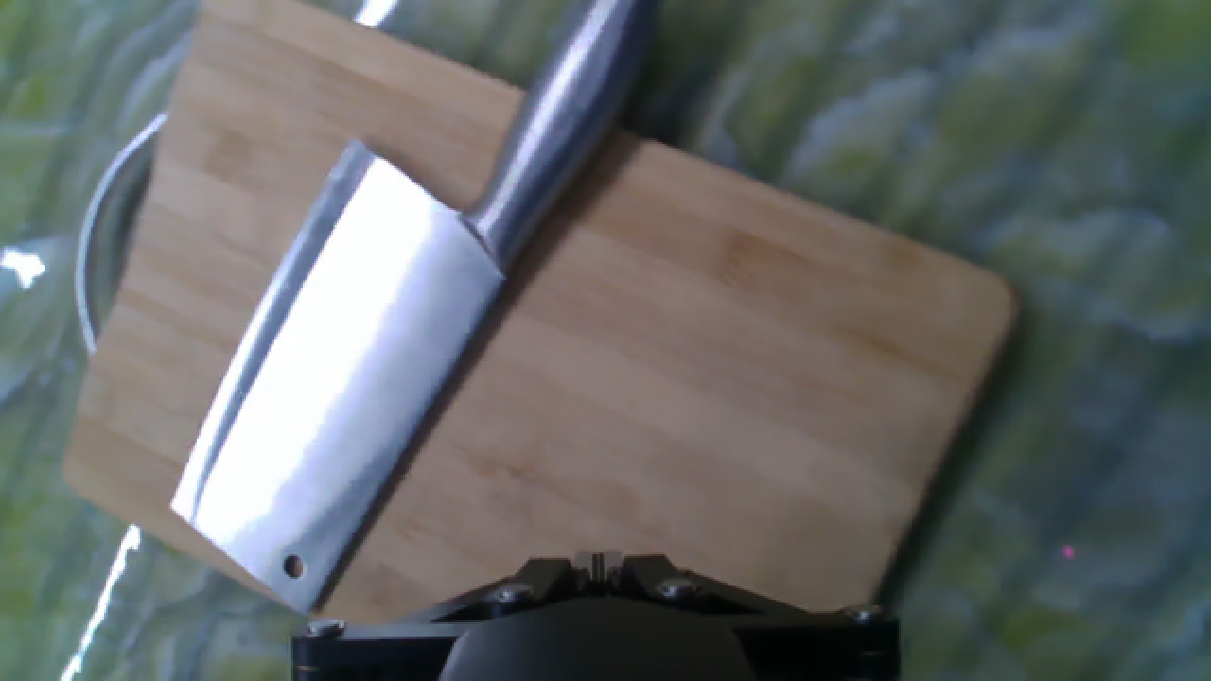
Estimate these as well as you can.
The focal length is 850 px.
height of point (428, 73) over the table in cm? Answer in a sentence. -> Its height is 1.5 centimetres.
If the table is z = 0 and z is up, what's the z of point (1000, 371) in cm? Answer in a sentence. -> Its height is 0.0 centimetres.
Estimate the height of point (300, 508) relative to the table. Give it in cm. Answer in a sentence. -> Its height is 2.3 centimetres.
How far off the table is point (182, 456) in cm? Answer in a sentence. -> Its height is 1.8 centimetres.
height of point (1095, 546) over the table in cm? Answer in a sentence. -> It's 0.0 centimetres up.
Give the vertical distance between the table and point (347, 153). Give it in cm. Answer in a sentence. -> It's 2.0 centimetres up.
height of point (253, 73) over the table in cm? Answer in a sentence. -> It's 1.6 centimetres up.
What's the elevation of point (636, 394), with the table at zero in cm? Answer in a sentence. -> Its height is 1.6 centimetres.
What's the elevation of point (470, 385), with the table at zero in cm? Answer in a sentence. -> Its height is 1.7 centimetres.
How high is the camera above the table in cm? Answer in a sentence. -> The camera is at 31.9 centimetres.
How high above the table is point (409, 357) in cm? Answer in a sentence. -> Its height is 2.3 centimetres.
